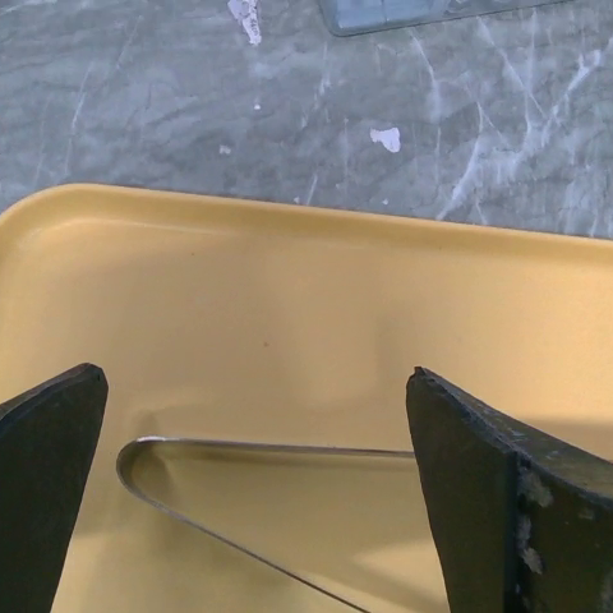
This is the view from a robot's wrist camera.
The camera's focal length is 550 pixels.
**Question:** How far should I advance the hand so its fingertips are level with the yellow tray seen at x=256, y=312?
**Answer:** Something like 3.8 cm.

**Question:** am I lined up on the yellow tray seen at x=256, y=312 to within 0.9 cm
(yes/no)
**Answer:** no

